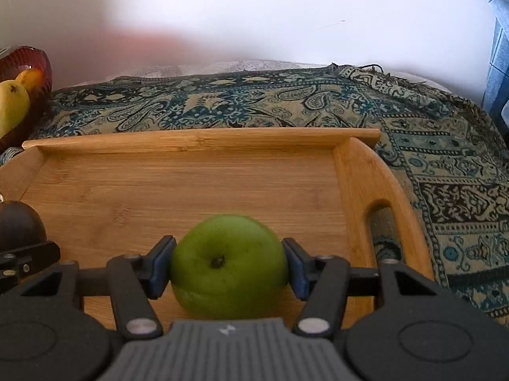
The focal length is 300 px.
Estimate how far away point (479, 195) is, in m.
0.197
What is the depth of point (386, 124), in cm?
28.9
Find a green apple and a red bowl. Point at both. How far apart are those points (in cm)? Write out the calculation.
Green apple: at (228, 265), depth ≈ 10.9 cm
Red bowl: at (22, 59), depth ≈ 39.7 cm
Offset in the image plane ≈ 43.0 cm
Depth offset = 39.7 − 10.9 = 28.8 cm
Straight-line distance = √(offset in the image plane² + depth offset²) = √(43.0² + 28.8²) = 51.8 cm
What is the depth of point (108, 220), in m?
0.216
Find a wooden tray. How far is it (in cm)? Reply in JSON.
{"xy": [105, 196], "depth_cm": 23.6}
